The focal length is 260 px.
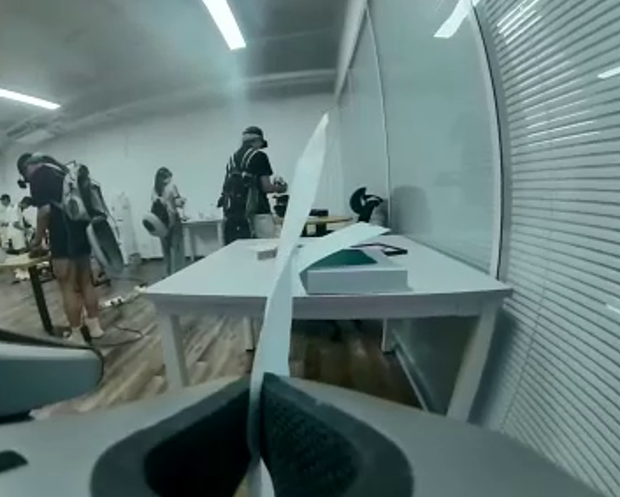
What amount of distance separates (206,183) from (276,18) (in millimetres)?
2666

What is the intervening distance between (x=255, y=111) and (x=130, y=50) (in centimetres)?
210.4

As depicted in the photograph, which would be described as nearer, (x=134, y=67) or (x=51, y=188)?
(x=51, y=188)

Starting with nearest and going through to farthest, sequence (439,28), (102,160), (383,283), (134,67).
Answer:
(383,283)
(439,28)
(134,67)
(102,160)

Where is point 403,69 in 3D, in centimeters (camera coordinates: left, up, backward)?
(-53.0, 94.6, -126.8)

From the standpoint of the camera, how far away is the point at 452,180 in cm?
97.5

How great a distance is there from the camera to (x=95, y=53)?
2.47 m

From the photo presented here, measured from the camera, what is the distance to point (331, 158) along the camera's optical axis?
3882 millimetres

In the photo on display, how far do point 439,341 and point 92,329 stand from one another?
94.86 inches

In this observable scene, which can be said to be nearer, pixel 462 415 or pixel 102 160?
pixel 462 415

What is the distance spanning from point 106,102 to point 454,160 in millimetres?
5277

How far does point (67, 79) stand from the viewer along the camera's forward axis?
2718 mm

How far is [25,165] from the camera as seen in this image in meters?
1.16

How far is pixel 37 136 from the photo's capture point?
3430mm

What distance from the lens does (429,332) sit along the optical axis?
1255mm

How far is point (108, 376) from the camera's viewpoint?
124.6 cm

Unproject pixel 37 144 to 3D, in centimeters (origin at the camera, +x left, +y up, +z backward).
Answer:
(590.2, 237.9, -377.1)

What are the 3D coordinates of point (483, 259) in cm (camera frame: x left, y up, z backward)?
(-55.9, -3.3, -80.5)

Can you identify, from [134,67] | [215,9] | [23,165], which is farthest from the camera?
[134,67]

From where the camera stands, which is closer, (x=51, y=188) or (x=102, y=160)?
(x=51, y=188)

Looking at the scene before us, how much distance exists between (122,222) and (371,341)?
4.54 metres

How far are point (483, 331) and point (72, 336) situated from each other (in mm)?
2392

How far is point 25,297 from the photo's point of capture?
2.30m
